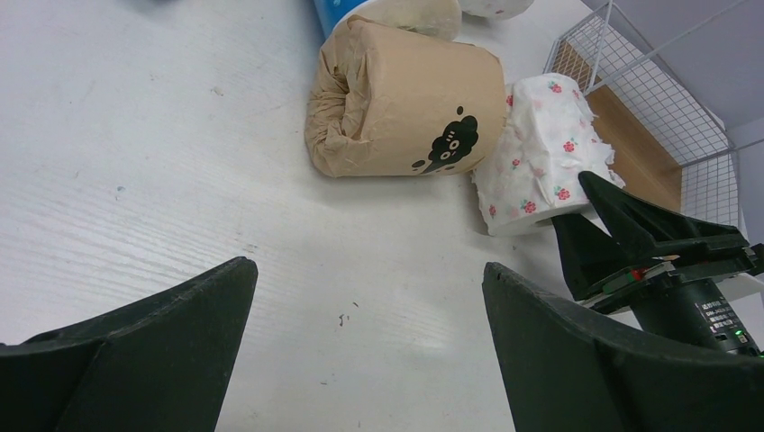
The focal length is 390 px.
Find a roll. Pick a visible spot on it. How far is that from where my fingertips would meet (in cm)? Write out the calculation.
Where the fingertips would meet: pixel (366, 265), depth ~ 14.9 cm
Roll: pixel (406, 112), depth ~ 24.2 cm
Forward = object depth - fingertip depth = 24.2 - 14.9 = 9.3 cm
Right of the fingertips ~ 2.2 cm
Down from the fingertips ~ -8.4 cm
Straight-line distance = sqrt(forward**2 + right**2 + down**2) = sqrt(9.3**2 + 2.2**2 + (-8.4)**2) = 12.7 cm
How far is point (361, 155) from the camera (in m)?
0.248
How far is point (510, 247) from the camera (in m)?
0.391
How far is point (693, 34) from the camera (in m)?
0.675
